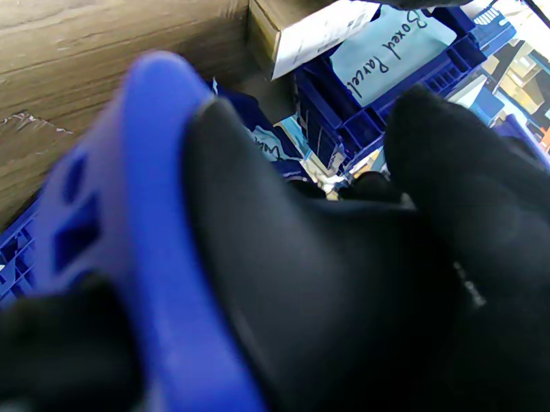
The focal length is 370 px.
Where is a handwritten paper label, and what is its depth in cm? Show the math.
Pixel: (404, 38)
Endpoints: (344, 84), (427, 16)
Apparent span = √((427 − 344)² + (84 − 16)²) = 107 px
Actual span ≈ 12.8 cm
Distance from the camera = focal length × actual span / apparent span = 370 × 12.8 / 107 = 44.3 cm
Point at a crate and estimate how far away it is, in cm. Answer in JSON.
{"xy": [343, 127], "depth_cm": 42.8}
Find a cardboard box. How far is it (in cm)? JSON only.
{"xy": [301, 22], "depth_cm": 29.3}
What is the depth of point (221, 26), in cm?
31.3
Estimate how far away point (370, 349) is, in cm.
7.6
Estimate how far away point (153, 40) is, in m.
0.275
